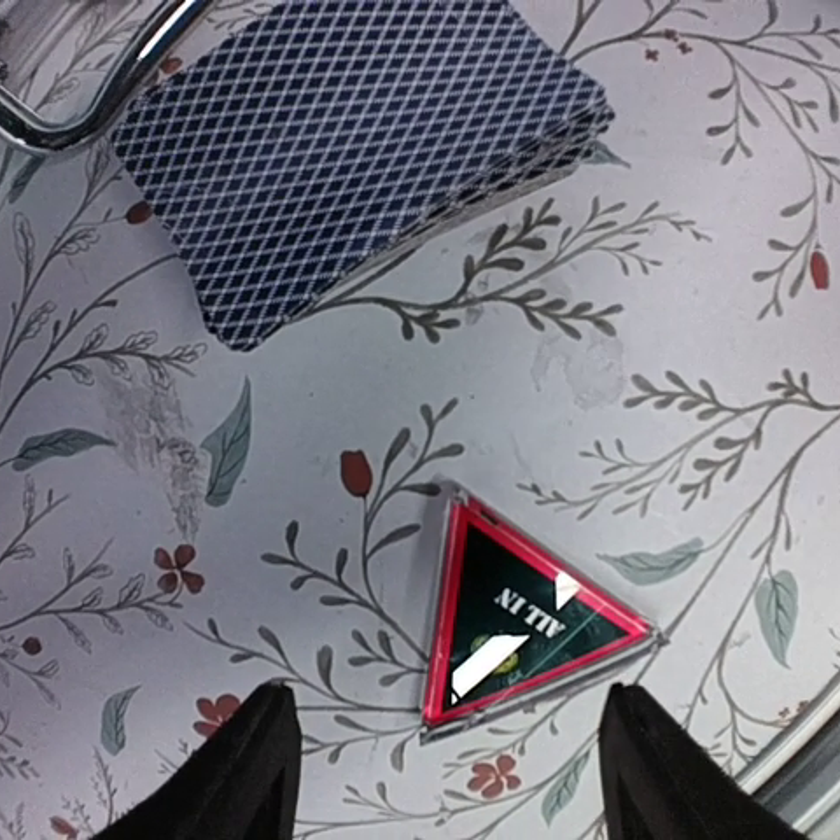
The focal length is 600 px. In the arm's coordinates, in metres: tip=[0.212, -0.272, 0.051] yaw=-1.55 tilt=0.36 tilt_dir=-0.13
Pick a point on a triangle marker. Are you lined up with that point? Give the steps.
Triangle marker: at (525, 629)
Spot straight below the gripper: (440, 612)
Gap right in the picture ≈ 0.021 m
Gap up in the picture ≈ -0.005 m
Picture right, in the arm's axes = (cos(yaw), sin(yaw)) = (cos(-1.55), sin(-1.55)) = (0.021, -1.000)
Picture up, in the arm's axes = (-sin(yaw), cos(yaw)) = (1.000, 0.021)
Move = gap right · picture right + gap up · picture up = 0.021 · (0.021, -1.000) + (-0.005) · (1.000, 0.021) = (-0.005, -0.021) m
New position = tip + move = (0.212, -0.272) + (-0.005, -0.021) = (0.207, -0.293) m
Length of the move = √((-0.005)² + (-0.021)²) = 0.022 m
Lined up (within 0.02 m)? 0.022 ≥ 0.02, so no
